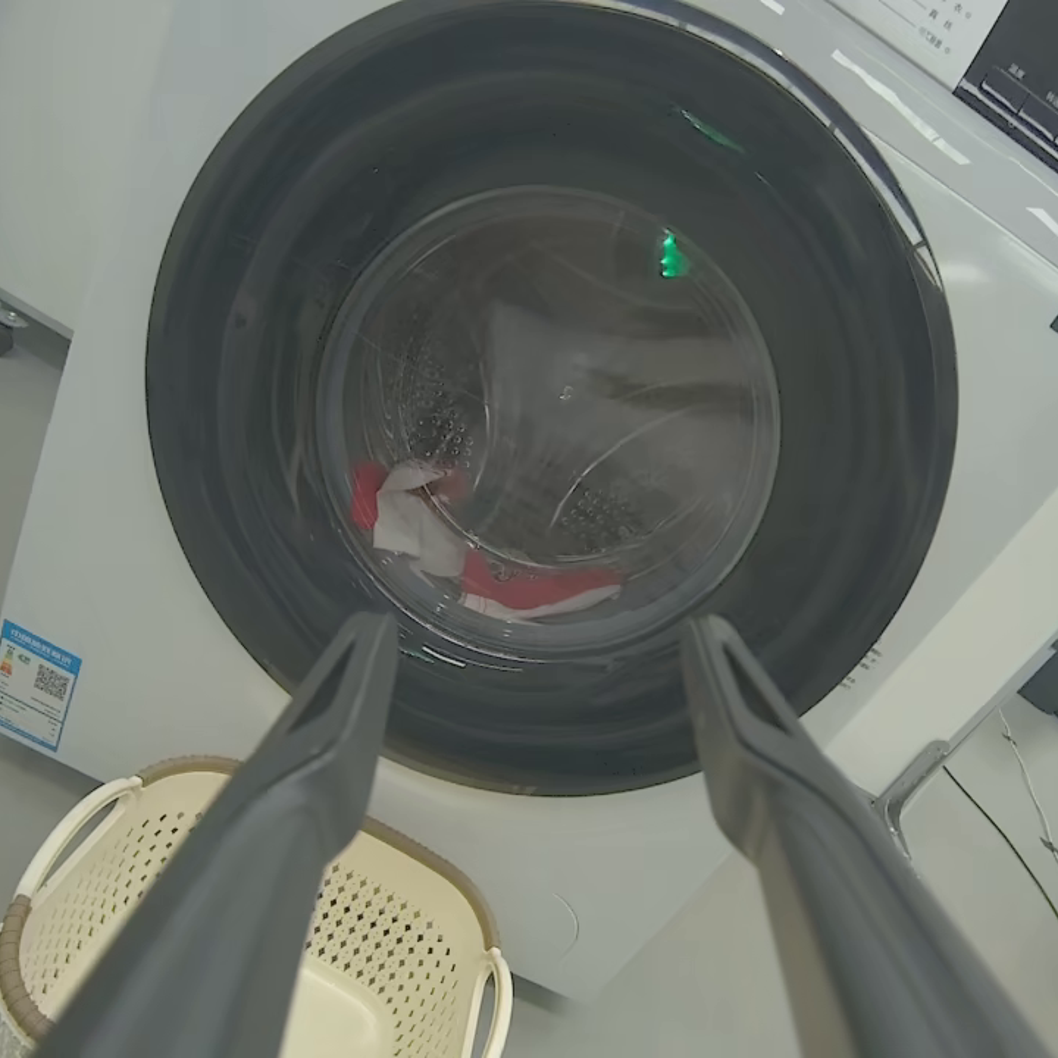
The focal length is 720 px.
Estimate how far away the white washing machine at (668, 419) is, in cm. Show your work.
Real span ~ 56.8 cm
Opposite edges: (129, 168), (984, 566)
Apparent span = sqrt((984 - 129)**2 + (566 - 168)**2) = 943 px
Distance from the camera = focal length * real span / apparent span = 720 * 56.8 / 943 = 43.4 cm
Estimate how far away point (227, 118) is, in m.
0.388
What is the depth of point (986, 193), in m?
0.366
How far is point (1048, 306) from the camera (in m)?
0.384
